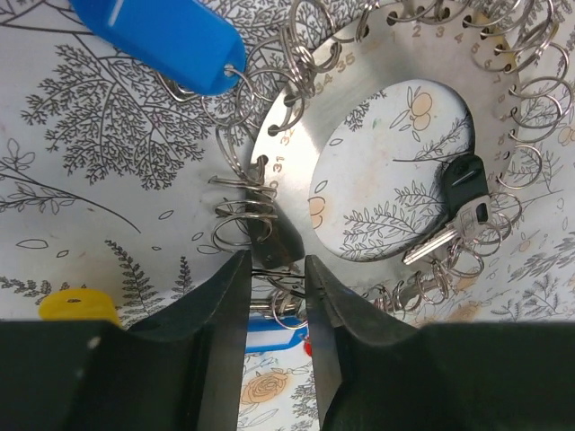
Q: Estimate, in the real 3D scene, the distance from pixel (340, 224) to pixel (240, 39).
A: Close to 8.9 centimetres.
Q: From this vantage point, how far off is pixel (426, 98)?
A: 14.5 centimetres.
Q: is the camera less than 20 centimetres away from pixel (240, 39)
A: Yes
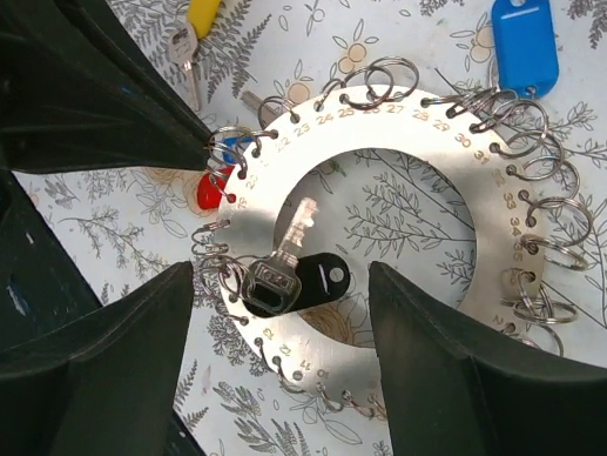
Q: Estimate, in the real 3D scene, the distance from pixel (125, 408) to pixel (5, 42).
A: Close to 12.3 centimetres.
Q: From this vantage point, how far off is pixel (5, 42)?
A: 13.9 centimetres.
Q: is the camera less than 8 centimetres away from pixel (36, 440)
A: Yes
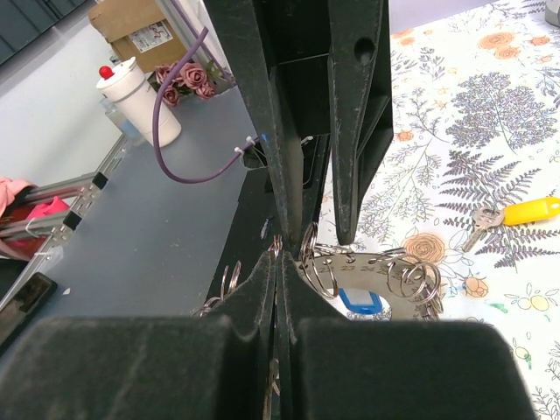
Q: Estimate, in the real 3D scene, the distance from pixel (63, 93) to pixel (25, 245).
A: Close to 190.2 centimetres.
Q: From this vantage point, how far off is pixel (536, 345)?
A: 24.6 centimetres.
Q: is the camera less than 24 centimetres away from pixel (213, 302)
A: No
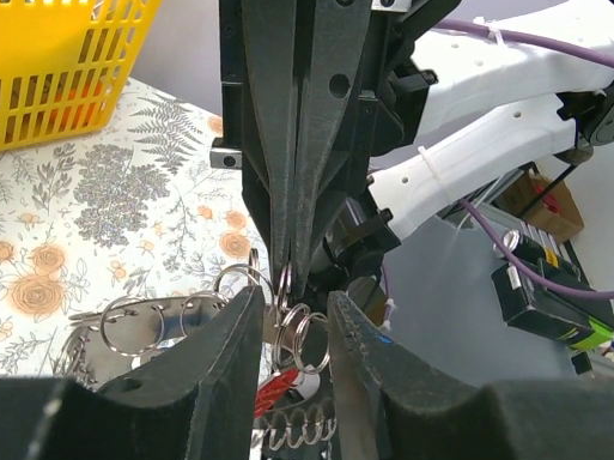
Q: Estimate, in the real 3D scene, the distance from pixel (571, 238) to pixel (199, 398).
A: Close to 294.8 centimetres.
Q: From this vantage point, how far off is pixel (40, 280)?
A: 42.8 centimetres.
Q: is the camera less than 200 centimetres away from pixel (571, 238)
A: No
